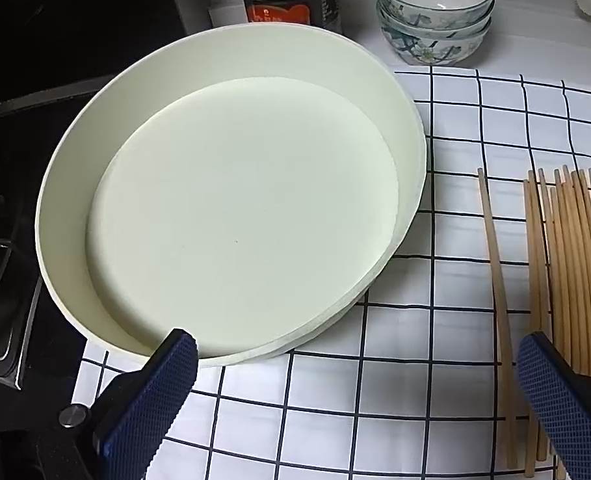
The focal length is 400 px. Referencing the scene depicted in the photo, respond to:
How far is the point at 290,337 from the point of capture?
0.19m

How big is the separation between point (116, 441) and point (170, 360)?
1.19 inches

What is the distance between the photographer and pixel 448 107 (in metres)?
0.33

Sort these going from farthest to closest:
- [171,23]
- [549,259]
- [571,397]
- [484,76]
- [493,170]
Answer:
[171,23] > [484,76] > [493,170] > [549,259] > [571,397]

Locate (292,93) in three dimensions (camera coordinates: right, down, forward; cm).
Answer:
(-0.5, -13.2, 34.5)

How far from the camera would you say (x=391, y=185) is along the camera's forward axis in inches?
11.32

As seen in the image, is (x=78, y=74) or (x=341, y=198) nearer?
(x=341, y=198)

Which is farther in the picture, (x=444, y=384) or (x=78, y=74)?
(x=78, y=74)

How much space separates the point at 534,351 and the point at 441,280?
18.6 cm

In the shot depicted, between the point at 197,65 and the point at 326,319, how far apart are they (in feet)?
0.90

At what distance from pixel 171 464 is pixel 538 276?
0.30m

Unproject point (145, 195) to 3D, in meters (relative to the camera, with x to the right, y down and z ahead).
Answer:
(-0.128, -0.036, 0.319)

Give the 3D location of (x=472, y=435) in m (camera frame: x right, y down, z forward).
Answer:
(0.111, 0.130, 0.220)

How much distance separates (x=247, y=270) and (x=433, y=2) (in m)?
0.30

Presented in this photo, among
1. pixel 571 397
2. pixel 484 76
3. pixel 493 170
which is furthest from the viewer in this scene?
pixel 484 76

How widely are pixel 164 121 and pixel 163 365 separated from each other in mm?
311

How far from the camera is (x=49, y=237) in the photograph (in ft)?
0.85

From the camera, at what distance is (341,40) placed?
0.948 ft

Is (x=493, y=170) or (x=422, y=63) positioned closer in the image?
(x=493, y=170)

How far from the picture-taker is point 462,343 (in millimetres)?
249

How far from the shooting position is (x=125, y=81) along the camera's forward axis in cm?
32.1

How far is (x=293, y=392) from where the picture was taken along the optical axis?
0.25m

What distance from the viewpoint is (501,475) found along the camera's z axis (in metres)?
0.20
